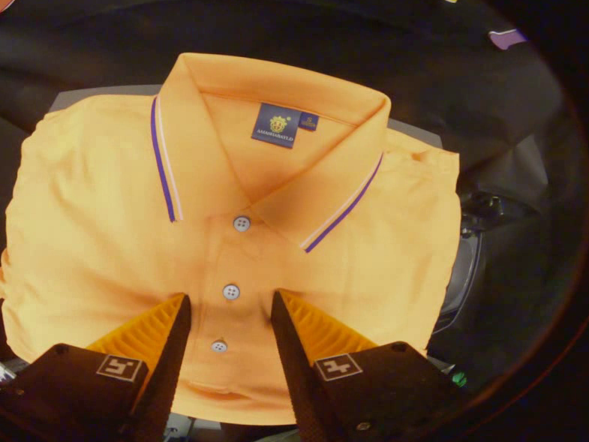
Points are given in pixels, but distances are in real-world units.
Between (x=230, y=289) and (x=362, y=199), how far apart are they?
108 millimetres

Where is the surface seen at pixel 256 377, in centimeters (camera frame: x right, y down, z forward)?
(-1.7, 11.8, 13.0)

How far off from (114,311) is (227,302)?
77 mm

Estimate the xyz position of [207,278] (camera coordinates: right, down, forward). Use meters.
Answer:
(-0.050, 0.040, 0.134)

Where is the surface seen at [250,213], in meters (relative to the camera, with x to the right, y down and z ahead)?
(-0.026, -0.005, 0.147)

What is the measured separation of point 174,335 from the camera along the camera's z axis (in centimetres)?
9.7

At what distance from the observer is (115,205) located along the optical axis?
0.128m

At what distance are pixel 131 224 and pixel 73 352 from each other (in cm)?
10.2

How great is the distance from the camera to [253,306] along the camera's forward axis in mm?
138

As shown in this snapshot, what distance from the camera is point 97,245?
12.3cm

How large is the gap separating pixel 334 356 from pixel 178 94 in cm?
19.4

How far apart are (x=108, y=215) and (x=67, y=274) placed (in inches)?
2.42

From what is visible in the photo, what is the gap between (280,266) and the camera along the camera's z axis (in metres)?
0.146

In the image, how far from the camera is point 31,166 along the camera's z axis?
107mm

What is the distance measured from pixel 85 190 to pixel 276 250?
0.459ft

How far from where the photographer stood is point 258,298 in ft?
0.457

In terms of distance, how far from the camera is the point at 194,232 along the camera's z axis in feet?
0.458

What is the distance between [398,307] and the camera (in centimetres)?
16.0
